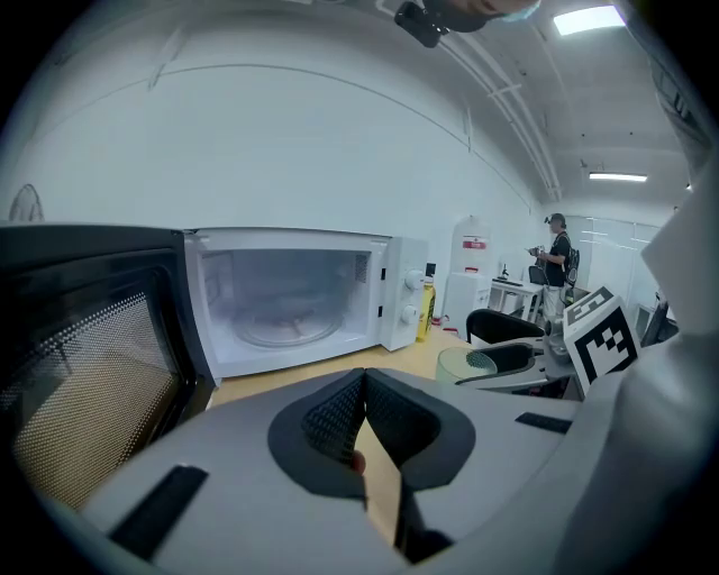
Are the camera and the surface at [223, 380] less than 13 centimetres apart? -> No
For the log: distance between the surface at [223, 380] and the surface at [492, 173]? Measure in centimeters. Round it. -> 277
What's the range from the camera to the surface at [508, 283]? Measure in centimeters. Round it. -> 153
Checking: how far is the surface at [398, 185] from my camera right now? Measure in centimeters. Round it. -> 101
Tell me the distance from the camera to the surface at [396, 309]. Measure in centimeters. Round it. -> 33
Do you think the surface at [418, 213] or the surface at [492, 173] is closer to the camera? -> surface at [418, 213]
